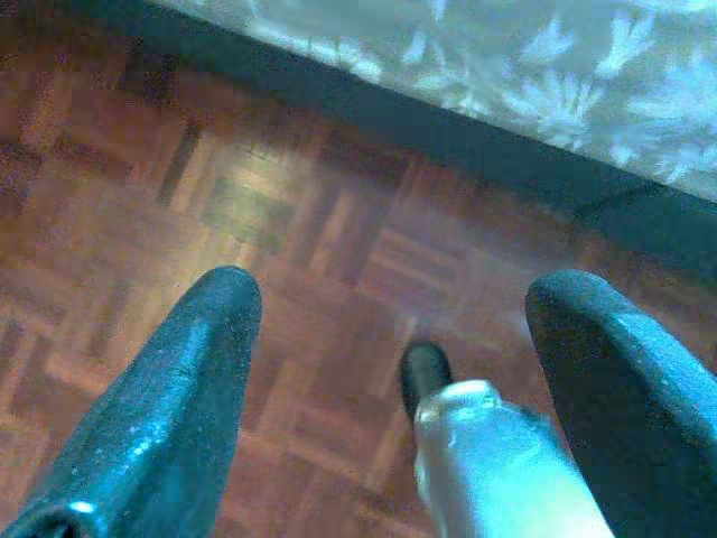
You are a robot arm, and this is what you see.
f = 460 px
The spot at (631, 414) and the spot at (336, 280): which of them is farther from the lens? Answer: Comparing the spot at (631, 414) with the spot at (336, 280), the object at greater depth is the spot at (336, 280).
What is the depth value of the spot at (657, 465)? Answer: From where the picture was taken, the spot at (657, 465) is about 62 millimeters away.
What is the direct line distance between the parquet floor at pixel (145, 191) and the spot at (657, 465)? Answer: Taking depth into account, the parquet floor at pixel (145, 191) and the spot at (657, 465) are 739 millimeters apart.
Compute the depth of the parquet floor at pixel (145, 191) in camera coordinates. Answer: Measured from the camera, the parquet floor at pixel (145, 191) is 687 millimeters away.
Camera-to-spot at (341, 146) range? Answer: The spot at (341, 146) has a depth from the camera of 668 millimeters.
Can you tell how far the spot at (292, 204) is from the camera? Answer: Relative to the camera, the spot at (292, 204) sits at a depth of 675 millimeters.
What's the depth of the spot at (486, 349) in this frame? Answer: In this image, the depth of the spot at (486, 349) is roughly 664 millimeters.
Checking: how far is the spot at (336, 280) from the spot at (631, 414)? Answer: A string stretched from the spot at (336, 280) to the spot at (631, 414) would measure 611 millimeters.
